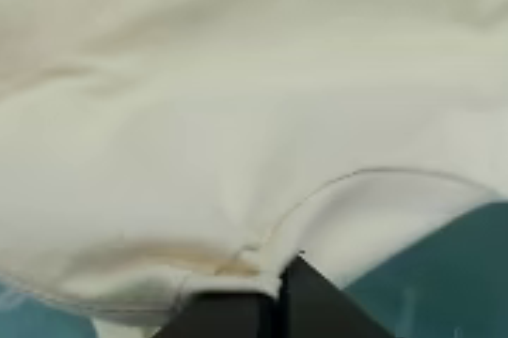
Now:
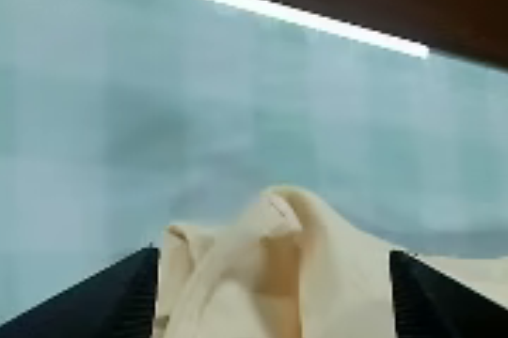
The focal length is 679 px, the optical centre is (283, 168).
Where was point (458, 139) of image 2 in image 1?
out of view
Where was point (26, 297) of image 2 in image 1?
out of view
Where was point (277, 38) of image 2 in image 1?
out of view
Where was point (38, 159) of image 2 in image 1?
out of view
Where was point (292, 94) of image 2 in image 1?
out of view
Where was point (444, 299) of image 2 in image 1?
on the gripper
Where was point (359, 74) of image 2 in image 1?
out of view
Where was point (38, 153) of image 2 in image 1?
out of view
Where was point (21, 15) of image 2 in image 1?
out of view
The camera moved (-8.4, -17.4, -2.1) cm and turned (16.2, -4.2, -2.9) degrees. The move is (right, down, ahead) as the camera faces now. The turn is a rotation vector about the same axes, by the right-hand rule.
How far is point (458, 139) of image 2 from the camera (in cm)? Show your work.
In image 1: out of view, so can't triangulate
Depth: about 43.2 cm
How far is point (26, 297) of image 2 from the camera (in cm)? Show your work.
In image 1: out of view, so can't triangulate
Depth: about 26.8 cm
